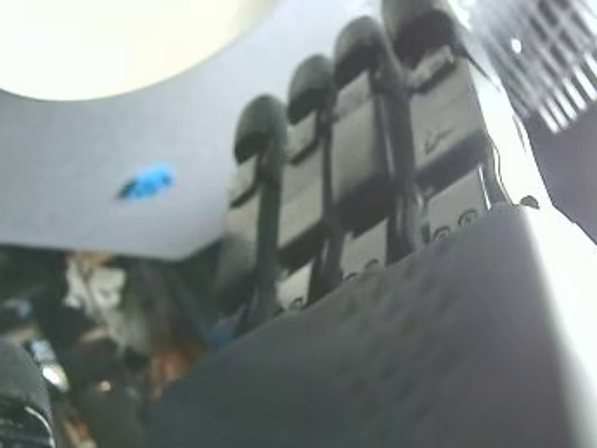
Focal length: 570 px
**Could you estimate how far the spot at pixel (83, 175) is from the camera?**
approximately 466 millimetres

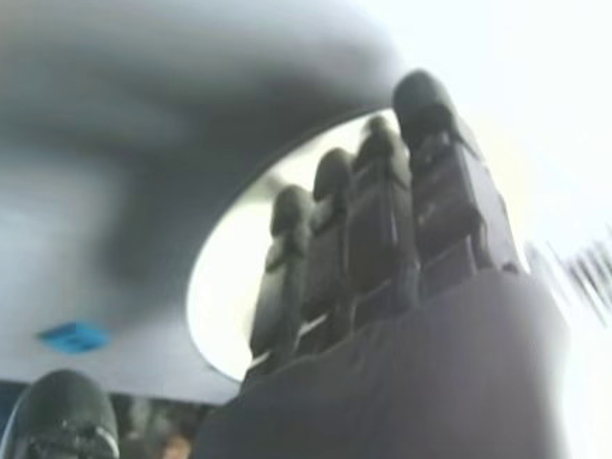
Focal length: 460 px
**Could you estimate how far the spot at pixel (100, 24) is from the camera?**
approximately 120 millimetres

